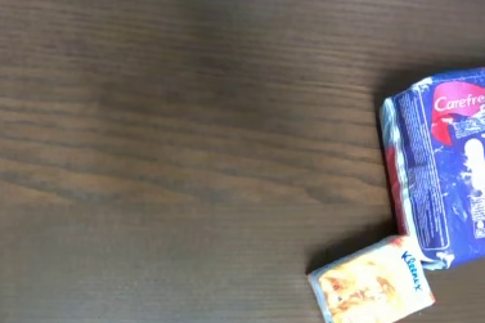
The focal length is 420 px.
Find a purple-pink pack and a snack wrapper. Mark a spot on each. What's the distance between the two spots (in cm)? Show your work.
Purple-pink pack: pixel (483, 144), depth ≈ 27.1 cm
Snack wrapper: pixel (371, 288), depth ≈ 28.4 cm
Offset in the image plane ≈ 11.8 cm
Depth offset = 28.4 - 27.1 = 1.3 cm
Straight-line distance = sqrt(offset in the image plane^2 + depth offset^2) = sqrt(11.8^2 + 1.3^2) = 11.9 cm
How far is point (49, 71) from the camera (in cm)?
29.0
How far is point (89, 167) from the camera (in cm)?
28.8
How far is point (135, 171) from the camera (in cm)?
29.3
